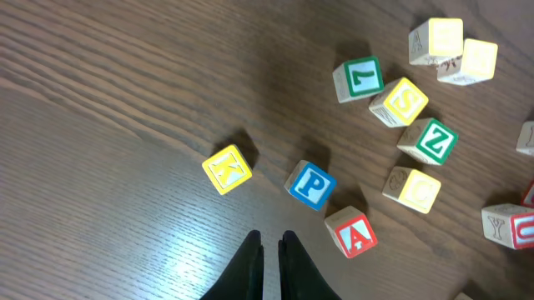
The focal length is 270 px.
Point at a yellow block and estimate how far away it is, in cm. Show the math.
Location: (421, 187)
Edge pixels: (412, 207), (427, 175)
Apparent span = √((427 − 412)² + (207 − 175)²) = 35 px
Actual span ≈ 3.0 cm
Distance from the camera = focal length × actual span / apparent span = 270 × 3.0 / 35 = 23.1 cm
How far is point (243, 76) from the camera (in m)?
0.245
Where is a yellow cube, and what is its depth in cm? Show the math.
Location: (227, 169)
Edge pixels: (210, 180), (243, 159)
Apparent span = √((243 − 210)² + (180 − 159)²) = 39 px
Actual span ≈ 3.1 cm
Distance from the camera = focal length × actual span / apparent span = 270 × 3.1 / 39 = 21.5 cm
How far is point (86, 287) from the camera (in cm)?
23.9
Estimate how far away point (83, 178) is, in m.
0.237
